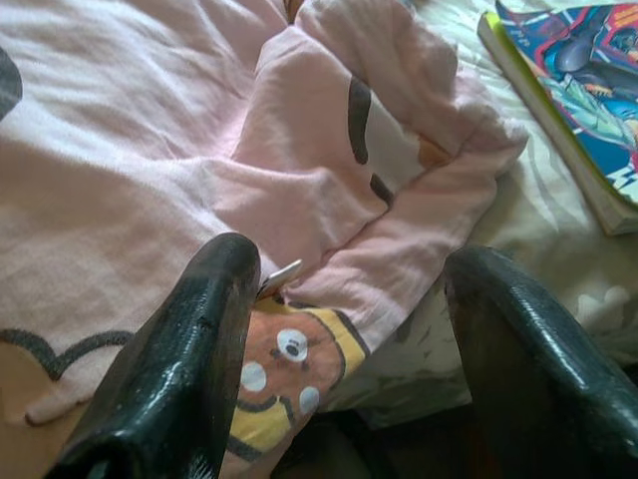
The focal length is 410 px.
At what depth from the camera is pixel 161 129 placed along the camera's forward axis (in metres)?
0.167

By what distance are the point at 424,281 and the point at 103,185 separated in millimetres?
144

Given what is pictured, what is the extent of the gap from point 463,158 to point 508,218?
0.154ft

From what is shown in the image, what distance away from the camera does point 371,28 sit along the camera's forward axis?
0.192 m

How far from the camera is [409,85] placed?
0.197 meters

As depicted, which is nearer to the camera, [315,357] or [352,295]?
[315,357]

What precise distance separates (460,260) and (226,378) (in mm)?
57

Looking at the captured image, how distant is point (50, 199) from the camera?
124 mm

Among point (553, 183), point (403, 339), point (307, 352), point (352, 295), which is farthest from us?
point (553, 183)

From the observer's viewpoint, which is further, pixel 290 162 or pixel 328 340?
pixel 290 162

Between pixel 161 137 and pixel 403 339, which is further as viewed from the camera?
pixel 403 339

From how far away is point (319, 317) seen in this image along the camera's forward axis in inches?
6.40

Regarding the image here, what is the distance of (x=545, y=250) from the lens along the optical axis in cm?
22.9

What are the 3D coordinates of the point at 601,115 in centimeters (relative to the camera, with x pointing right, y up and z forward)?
(19.1, 8.3, 27.1)

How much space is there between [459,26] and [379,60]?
0.650 feet

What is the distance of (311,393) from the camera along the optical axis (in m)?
0.141

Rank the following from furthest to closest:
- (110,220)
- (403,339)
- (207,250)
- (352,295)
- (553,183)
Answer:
1. (553,183)
2. (403,339)
3. (352,295)
4. (110,220)
5. (207,250)

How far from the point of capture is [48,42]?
15.5 cm

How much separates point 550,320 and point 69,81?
0.567 ft

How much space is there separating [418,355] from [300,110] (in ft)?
0.468

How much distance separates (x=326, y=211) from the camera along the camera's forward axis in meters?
0.185

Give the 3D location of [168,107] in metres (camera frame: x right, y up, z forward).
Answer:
(-0.065, 0.056, 0.173)

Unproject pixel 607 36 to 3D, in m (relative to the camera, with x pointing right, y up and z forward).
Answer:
(0.233, 0.163, 0.325)
